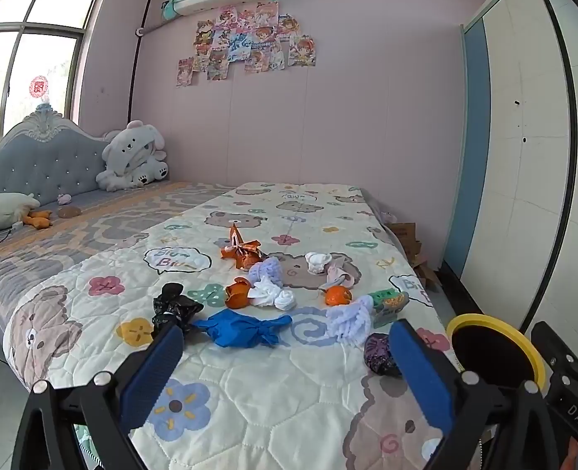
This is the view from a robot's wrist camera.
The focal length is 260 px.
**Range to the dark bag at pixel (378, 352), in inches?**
11.4 inches

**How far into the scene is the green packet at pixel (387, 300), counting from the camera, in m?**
0.396 metres

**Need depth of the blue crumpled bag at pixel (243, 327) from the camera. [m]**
0.313 metres

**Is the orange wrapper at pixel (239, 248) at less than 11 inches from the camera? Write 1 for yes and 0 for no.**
0

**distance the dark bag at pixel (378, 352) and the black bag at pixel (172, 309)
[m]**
0.298 metres

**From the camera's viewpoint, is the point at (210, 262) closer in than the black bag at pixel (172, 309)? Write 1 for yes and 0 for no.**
0

